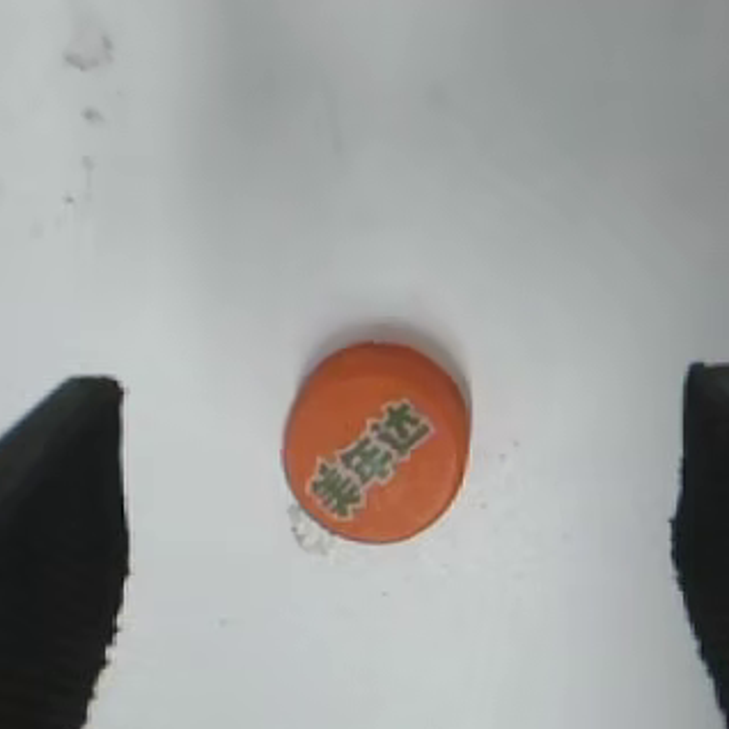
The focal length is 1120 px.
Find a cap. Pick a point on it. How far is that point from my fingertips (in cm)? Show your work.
Where the fingertips would meet: at (404, 460), depth ≈ 12.1 cm
Cap: at (377, 436), depth ≈ 17.0 cm
Ahead = object depth − fingertip depth = 17.0 − 12.1 = 4.9 cm
Right of the fingertips ≈ -0.5 cm
Down from the fingertips ≈ 0.7 cm
Total distance = √(ahead² + right² + down²) = √(4.9² + (-0.5)² + 0.7²) = 5.0 cm
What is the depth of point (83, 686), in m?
0.11
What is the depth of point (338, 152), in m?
0.17
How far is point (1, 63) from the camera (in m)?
0.17
